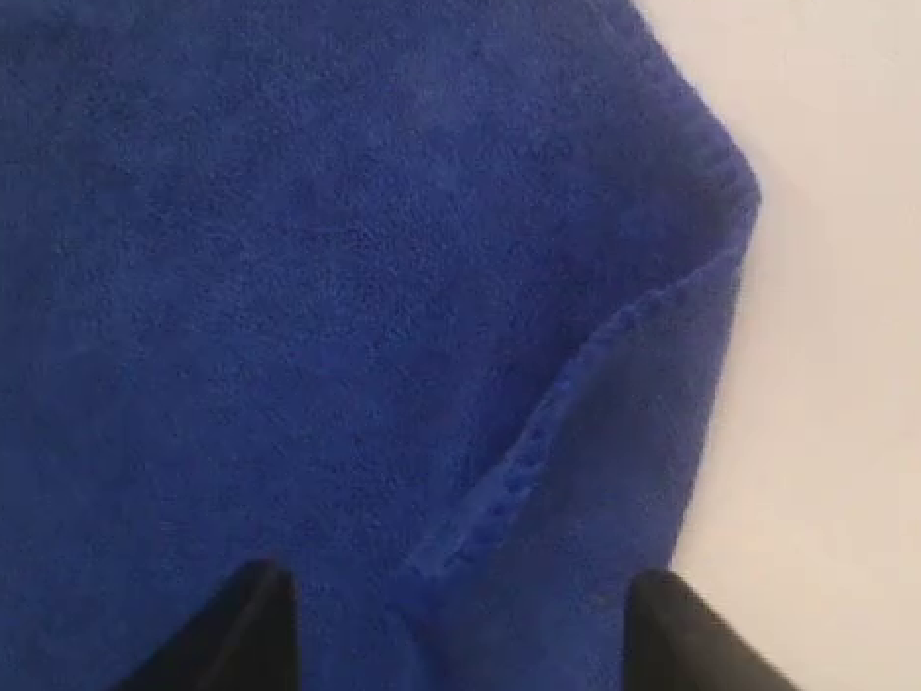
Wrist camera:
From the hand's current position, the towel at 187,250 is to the left.
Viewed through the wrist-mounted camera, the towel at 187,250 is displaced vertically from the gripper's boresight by 0.028 metres up.
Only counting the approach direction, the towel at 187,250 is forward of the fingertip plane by 0.099 metres.
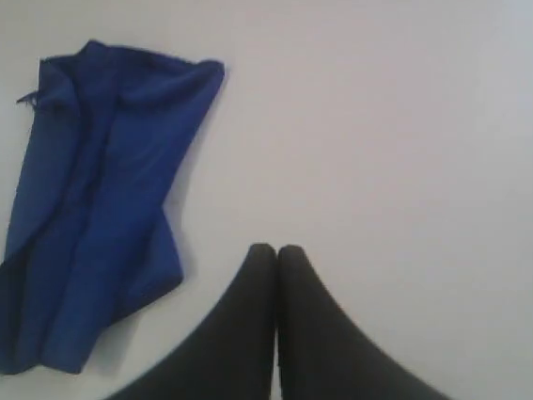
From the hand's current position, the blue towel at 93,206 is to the left.
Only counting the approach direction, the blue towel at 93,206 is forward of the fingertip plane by 0.252 metres.
